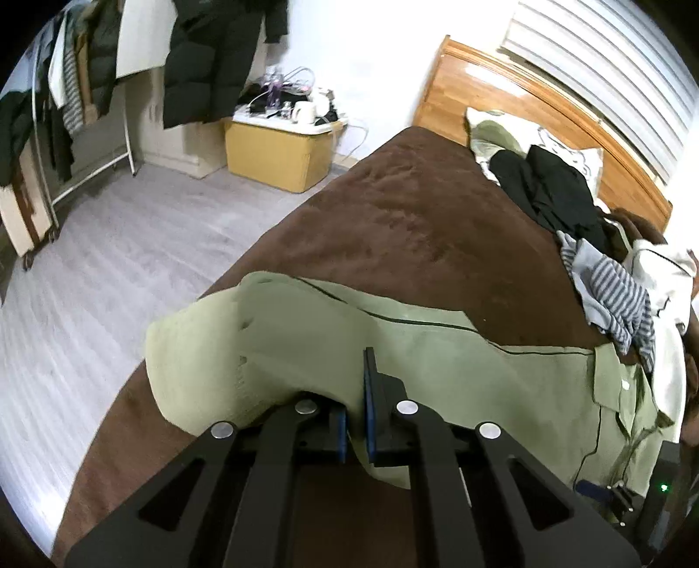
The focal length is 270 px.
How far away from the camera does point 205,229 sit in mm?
932

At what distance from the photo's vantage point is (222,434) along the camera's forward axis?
63mm

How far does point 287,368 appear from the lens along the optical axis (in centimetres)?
9.0

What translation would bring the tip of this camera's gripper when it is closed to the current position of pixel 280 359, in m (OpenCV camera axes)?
(-0.025, -0.009, -0.039)

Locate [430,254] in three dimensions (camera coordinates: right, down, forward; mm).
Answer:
(110, -47, 356)

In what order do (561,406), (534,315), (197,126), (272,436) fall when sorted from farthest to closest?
(197,126), (534,315), (561,406), (272,436)

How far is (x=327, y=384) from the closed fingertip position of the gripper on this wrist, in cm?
4.3

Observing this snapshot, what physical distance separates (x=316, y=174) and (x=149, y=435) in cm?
124.9

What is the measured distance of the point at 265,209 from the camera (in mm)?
1081

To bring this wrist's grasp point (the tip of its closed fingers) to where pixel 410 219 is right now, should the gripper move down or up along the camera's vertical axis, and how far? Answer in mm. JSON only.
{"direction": "up", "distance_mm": 142}

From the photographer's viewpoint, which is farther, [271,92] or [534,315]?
[271,92]

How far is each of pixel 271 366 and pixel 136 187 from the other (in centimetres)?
153.8

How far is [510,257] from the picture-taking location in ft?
1.413

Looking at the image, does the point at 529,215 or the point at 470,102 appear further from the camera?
the point at 470,102

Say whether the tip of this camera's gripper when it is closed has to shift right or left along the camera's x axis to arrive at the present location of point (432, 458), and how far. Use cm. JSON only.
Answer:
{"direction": "right", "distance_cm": 2.0}

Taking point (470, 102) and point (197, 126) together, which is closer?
point (470, 102)

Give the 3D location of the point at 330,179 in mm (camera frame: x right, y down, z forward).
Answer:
(-108, -573, 1317)

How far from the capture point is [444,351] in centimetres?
22.2

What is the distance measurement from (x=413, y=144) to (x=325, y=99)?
0.629 m

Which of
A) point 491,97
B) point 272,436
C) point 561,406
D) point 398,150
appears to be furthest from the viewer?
point 491,97

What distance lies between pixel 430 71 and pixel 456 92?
13.7cm

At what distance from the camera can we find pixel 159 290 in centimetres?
71.5

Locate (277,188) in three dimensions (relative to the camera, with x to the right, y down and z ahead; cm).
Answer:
(-35.6, -48.4, 119.4)

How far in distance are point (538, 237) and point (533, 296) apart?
0.288 m

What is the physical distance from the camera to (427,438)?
0.063 metres

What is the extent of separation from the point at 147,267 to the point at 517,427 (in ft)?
3.500

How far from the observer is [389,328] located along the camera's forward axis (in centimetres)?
22.8
